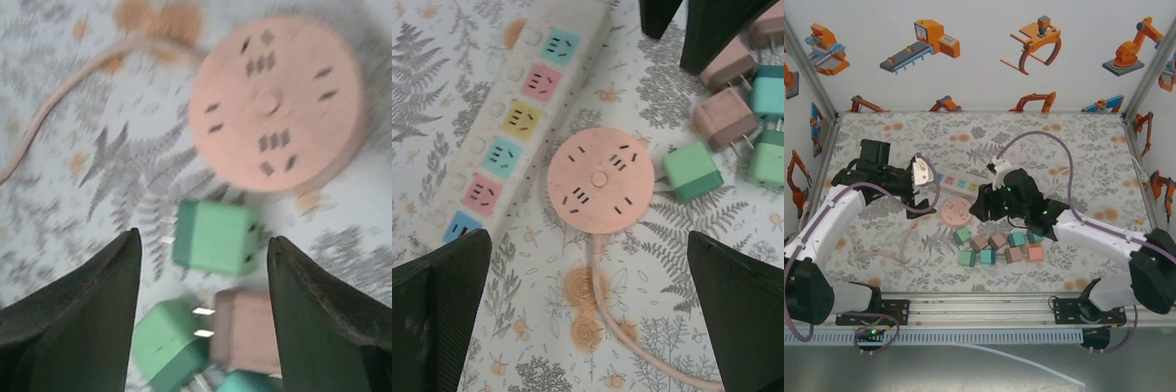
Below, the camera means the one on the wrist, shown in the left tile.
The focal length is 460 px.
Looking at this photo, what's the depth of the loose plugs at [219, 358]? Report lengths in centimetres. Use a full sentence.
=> The loose plugs at [219, 358] lies at roughly 26 cm from the camera.
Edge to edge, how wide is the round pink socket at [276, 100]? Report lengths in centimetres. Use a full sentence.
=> The real width of the round pink socket at [276, 100] is roughly 10 cm.
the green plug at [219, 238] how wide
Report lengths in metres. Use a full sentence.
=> A grasp on the green plug at [219, 238] requires a jaw opening of about 0.05 m.
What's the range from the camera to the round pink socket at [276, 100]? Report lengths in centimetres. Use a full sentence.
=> The depth of the round pink socket at [276, 100] is 25 cm.
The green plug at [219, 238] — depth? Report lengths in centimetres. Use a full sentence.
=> Along the camera's viewing axis, the green plug at [219, 238] is 26 cm out.
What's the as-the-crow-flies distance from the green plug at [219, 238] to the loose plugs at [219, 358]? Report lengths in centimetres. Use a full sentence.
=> The real-world distance between the green plug at [219, 238] and the loose plugs at [219, 358] is approximately 7 cm.
